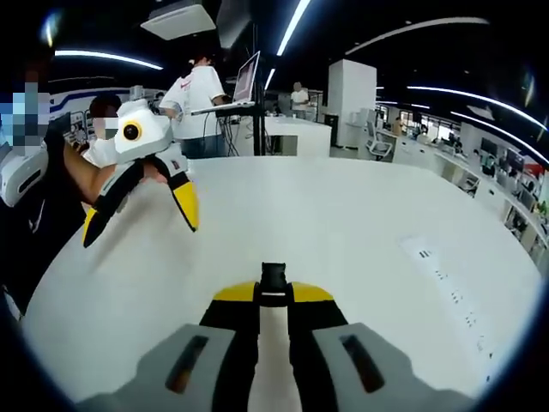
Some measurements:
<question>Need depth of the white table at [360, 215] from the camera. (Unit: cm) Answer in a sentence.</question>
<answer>The distance between the lens and the white table at [360, 215] is 27.5 centimeters.</answer>
